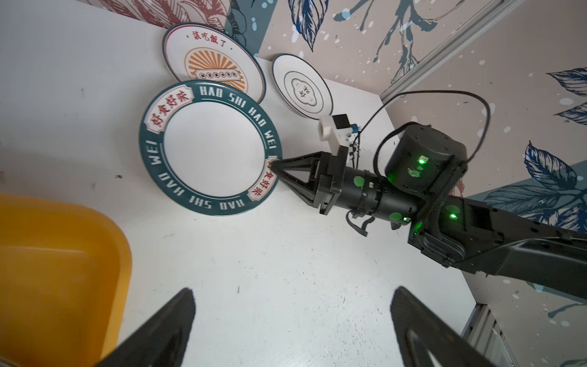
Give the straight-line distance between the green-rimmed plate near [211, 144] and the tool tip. 25.1 centimeters.
